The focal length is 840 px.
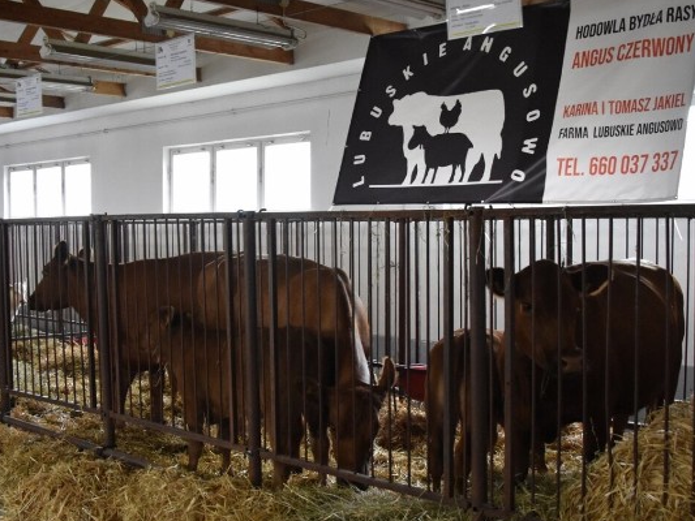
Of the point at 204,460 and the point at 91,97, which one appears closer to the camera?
the point at 204,460

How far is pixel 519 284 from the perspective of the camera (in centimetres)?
372

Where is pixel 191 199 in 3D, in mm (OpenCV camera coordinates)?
(-2300, -889, 12440)

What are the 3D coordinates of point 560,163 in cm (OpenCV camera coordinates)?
(176, -80, 697)

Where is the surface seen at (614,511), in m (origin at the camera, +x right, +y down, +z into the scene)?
(0.94, 0.89, 2.93)

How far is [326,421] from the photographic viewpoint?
4.29m

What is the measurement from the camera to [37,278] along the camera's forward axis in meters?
6.12

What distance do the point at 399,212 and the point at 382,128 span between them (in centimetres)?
515

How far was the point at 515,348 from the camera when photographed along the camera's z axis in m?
3.75

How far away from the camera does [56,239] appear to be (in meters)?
5.75

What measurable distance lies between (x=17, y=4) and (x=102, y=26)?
0.82 m

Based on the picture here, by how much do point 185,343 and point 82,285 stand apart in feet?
5.22

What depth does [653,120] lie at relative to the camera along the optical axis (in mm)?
6355

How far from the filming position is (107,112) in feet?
43.2

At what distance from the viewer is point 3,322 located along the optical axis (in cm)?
600

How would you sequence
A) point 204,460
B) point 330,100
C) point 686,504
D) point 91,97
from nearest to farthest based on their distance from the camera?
point 686,504, point 204,460, point 330,100, point 91,97

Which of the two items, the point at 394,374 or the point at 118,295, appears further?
the point at 118,295

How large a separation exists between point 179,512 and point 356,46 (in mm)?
6242

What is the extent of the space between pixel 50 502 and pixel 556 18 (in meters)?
5.42

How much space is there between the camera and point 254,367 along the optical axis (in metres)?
4.18

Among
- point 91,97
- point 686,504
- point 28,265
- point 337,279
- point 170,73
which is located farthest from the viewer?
point 91,97

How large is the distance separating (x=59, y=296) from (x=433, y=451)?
299 centimetres

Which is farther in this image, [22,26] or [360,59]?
[22,26]
